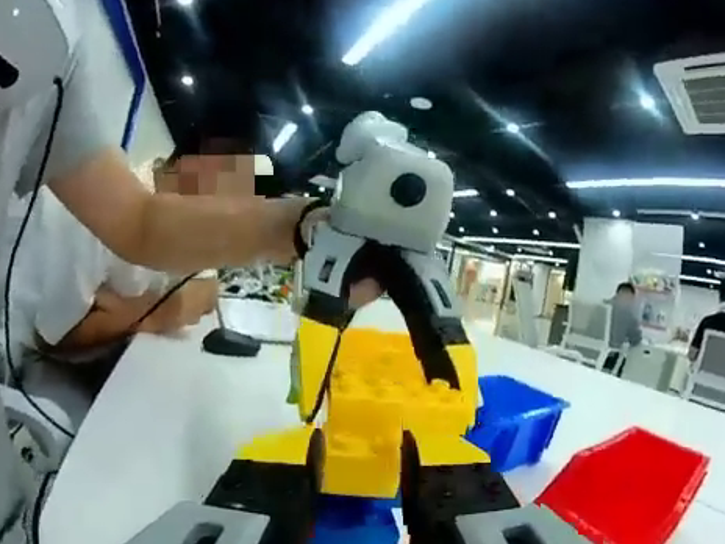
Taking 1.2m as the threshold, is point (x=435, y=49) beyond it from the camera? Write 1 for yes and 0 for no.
1
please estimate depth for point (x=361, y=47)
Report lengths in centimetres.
roughly 220.8cm
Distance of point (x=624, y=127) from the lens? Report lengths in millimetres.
roughly 2171mm
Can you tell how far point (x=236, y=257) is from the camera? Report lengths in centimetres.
roughly 30.5cm
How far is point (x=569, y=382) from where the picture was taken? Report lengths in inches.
roughly 26.4in
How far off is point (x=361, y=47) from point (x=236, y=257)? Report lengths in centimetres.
roughly 261.2cm
